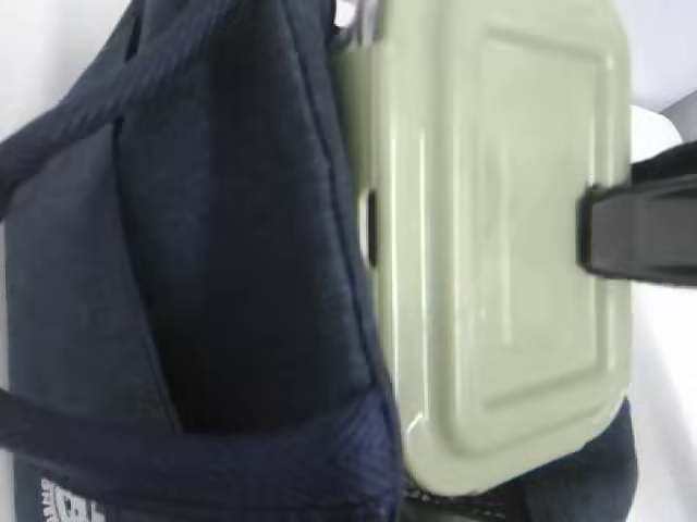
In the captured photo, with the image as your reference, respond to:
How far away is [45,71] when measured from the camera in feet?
1.002

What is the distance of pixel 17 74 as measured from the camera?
30.0 centimetres

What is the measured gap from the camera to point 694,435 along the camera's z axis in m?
0.463

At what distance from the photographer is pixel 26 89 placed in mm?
298

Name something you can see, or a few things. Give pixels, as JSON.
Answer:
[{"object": "box", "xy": [490, 238]}]
